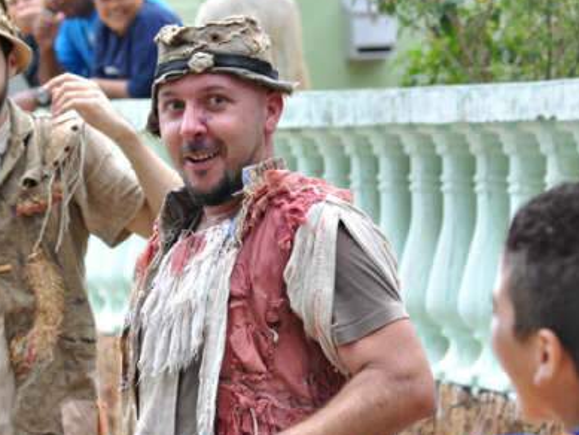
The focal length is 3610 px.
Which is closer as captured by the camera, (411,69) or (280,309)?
(280,309)

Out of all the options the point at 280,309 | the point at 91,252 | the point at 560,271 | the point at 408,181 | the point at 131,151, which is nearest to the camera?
the point at 560,271

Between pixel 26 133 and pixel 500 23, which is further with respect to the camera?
pixel 500 23

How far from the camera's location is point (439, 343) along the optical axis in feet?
37.0

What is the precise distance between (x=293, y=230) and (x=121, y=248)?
865 centimetres

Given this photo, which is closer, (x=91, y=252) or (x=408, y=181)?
(x=408, y=181)

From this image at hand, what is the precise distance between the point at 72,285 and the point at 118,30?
270 inches

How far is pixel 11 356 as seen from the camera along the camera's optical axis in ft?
28.8

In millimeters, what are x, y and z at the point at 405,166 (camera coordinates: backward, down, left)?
(-11705, -166, -376)

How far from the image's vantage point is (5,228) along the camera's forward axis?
351 inches

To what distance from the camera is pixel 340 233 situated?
6.43 m

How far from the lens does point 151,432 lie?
21.9 ft

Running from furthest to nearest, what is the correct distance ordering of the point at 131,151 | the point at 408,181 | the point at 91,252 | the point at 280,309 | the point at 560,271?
the point at 91,252, the point at 408,181, the point at 131,151, the point at 280,309, the point at 560,271

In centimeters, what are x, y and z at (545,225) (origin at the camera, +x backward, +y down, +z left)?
(-463, 1, -33)

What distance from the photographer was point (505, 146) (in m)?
10.5

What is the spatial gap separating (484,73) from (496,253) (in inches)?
224

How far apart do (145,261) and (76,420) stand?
5.64 ft

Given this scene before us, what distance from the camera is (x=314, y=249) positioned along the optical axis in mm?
6395

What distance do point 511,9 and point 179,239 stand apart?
9252mm

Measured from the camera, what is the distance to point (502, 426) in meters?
10.1

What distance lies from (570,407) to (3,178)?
14.7 ft

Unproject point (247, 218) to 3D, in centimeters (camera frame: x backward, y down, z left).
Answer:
(-663, 0, 8)

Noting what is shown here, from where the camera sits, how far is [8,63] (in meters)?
9.32
